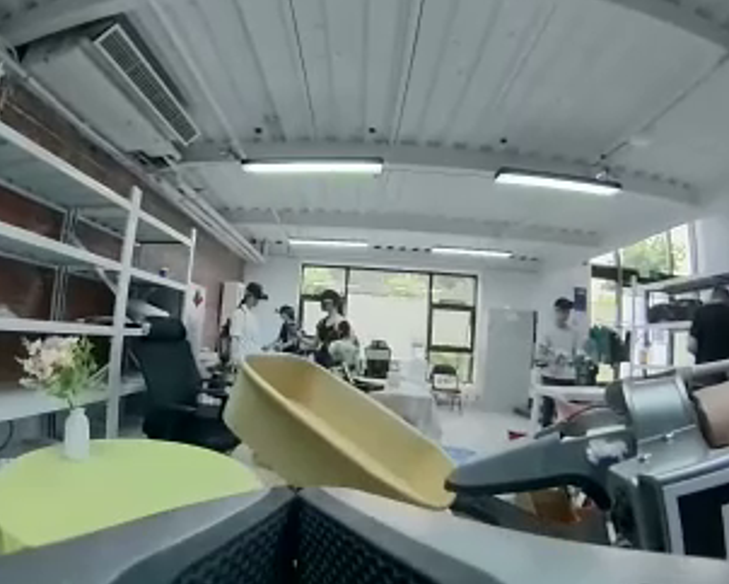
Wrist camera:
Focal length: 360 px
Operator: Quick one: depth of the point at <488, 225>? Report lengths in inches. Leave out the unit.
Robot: 225.4
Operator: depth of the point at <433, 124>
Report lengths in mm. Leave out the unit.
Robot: 3246
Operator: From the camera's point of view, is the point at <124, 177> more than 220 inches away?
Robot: No.
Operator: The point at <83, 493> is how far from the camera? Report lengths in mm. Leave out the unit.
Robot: 538
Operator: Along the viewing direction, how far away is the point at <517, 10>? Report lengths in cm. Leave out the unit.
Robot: 191.9
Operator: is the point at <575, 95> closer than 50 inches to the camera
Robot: No.
